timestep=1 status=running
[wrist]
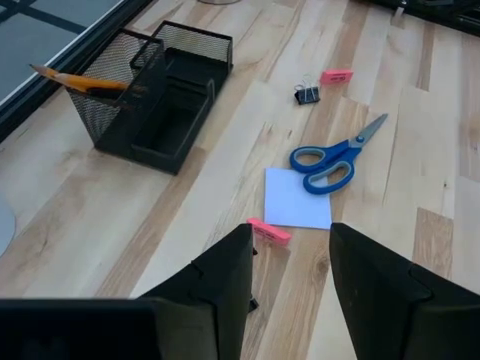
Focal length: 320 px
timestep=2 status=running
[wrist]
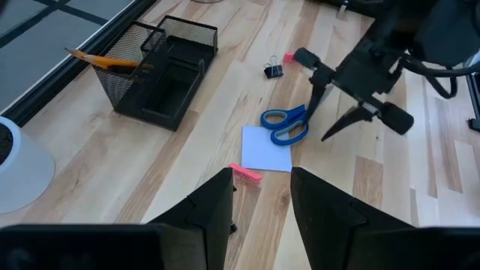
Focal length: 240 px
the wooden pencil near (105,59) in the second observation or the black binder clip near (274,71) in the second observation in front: wooden pencil
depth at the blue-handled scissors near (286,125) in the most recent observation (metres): 0.398
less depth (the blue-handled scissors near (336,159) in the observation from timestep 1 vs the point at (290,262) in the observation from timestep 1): point at (290,262) in the observation from timestep 1
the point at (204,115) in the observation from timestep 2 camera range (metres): 0.402
